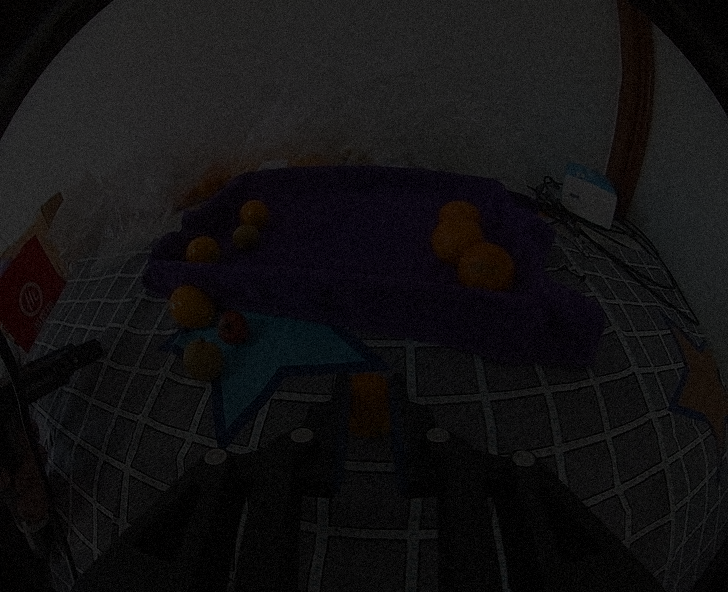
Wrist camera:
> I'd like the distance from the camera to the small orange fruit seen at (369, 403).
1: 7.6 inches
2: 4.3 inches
2: 4.3 inches
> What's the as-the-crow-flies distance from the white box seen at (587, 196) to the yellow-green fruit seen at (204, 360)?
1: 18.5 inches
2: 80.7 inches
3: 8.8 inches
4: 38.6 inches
1: 18.5 inches
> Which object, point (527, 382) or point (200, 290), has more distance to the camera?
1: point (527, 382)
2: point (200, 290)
2: point (200, 290)
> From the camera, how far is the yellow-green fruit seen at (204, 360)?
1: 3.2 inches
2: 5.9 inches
2: 5.9 inches
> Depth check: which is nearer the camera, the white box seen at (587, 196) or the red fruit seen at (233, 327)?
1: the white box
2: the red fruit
2: the red fruit
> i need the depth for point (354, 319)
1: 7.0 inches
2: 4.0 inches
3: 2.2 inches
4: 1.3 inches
1: 7.0 inches
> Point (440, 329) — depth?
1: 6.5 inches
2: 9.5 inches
1: 6.5 inches
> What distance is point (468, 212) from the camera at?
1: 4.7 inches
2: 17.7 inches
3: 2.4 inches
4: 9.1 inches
4: 9.1 inches
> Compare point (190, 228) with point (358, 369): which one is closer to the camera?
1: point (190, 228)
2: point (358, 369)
2: point (358, 369)
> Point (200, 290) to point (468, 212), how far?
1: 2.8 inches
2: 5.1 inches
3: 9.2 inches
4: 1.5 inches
3: 9.2 inches
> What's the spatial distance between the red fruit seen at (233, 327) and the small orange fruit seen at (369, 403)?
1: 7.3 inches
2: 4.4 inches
2: 4.4 inches
